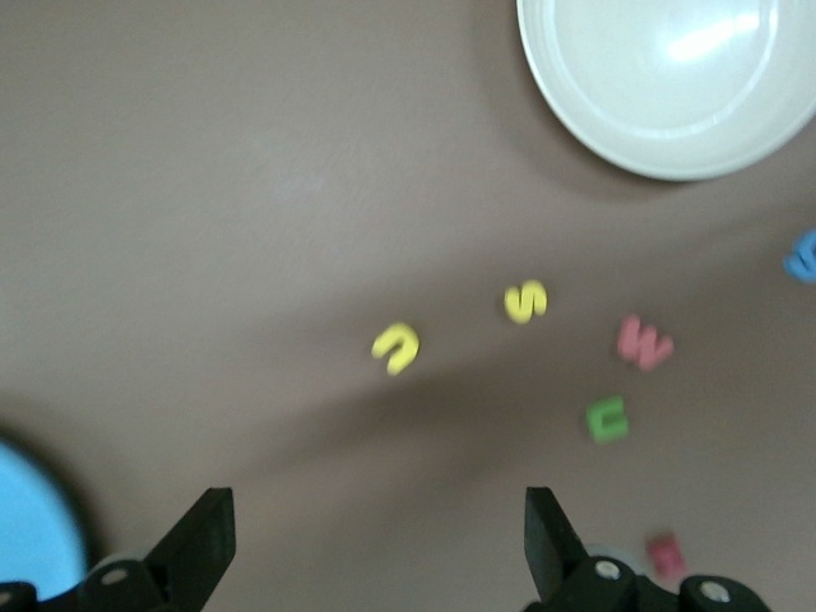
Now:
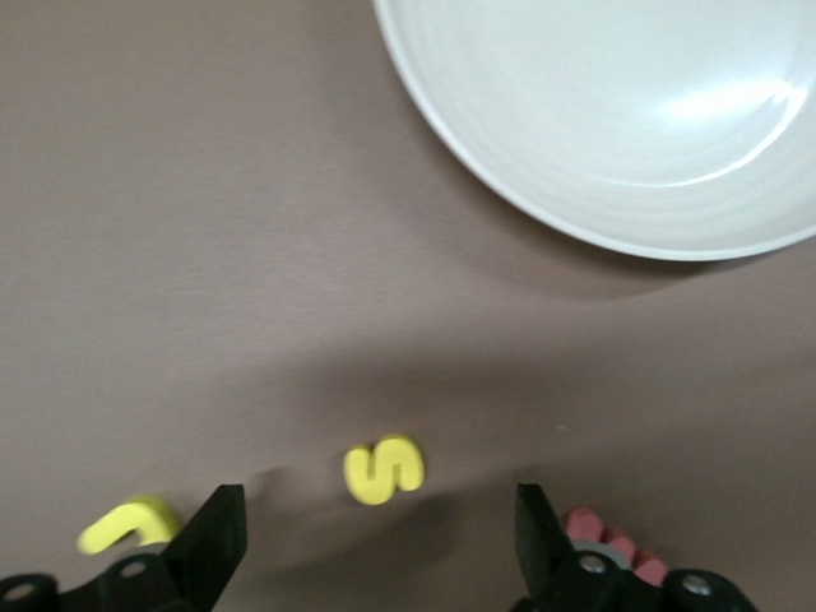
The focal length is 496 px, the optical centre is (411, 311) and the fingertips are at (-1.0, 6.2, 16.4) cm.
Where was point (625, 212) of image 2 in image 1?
[638, 138]
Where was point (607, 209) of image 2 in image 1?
[627, 137]
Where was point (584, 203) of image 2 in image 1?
[614, 132]
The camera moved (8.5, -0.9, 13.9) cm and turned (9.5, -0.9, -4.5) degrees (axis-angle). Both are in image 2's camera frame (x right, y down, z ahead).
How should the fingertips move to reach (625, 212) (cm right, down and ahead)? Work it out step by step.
Match in image 1: (638, 138)
Lens distortion: too large to triangulate
Estimated depth ~ 16.7 cm
Right of the camera = (x - centre x) * depth / focal length = (625 - 411) * 16.7 / 496 = 7.2 cm
Down from the camera = (y - centre y) * depth / focal length = (212 - 311) * 16.7 / 496 = -3.3 cm
Offset = (right, down, depth) - fingertips = (7.2, -3.3, 16.7) - (-1.0, 6.2, 16.4) = (8.2, -9.5, 0.3) cm
Between the fingers? no
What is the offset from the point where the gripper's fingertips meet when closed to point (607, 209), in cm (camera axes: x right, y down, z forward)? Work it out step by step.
Match in image 1: (627, 137)
Lens distortion: small
Corrected for the turn = (627, 137) rotated by (-9.5, 0.9, 4.5) degrees = (637, 241)
Disparity in y = 241 - 209 = 32 px
Pixels from centre = 241 - 311 = -70 px
Depth = (focal length * move down - pixels from centre * move ahead) / disparity = (496 * (-0.9) - (-70) * 13.9) / 32 = (-446.4 - (-973)) / 32 = 526.6 / 32 = 16.5 cm
Right of the camera = (x - centre x) * depth / focal length = (607 - 411) * 16.5 / 496 = 6.5 cm
Down from the camera = (y - centre y) * depth / focal length = (209 - 311) * 16.5 / 496 = -3.4 cm
Offset = (right, down, depth) - fingertips = (6.5, -3.4, 16.5) - (-1.0, 6.2, 16.4) = (7.5, -9.6, 0.1) cm
Between the fingers? no
